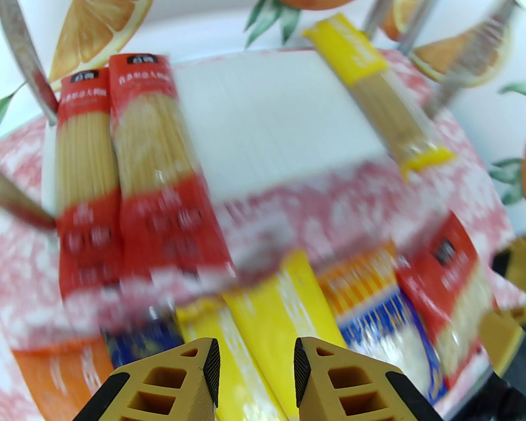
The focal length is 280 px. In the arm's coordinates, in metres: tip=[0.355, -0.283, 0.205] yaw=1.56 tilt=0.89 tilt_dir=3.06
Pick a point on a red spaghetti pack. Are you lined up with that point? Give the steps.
Red spaghetti pack: at (169, 223)
Going straight down, the gripper lands at: (226, 331)
Offset right in the image ≈ -0.047 m
Offset up in the image ≈ 0.080 m
Image right, in the arm's axes = (cos(yaw), sin(yaw)) = (cos(1.56), sin(1.56)) = (0.011, 1.000)
Image up, in the arm's axes = (-sin(yaw), cos(yaw)) = (-1.000, 0.011)
Move = offset right · image right + offset up · image up = -0.047 · (0.011, 1.000) + 0.080 · (-1.000, 0.011) = (-0.081, -0.046) m
Target = tip + move = (0.355, -0.283) + (-0.081, -0.046) = (0.274, -0.329) m
Distance to move = √((-0.081)² + (-0.046)²) = 0.093 m
Lined up (within 0.02 m)? 0.093 ≥ 0.02, so no
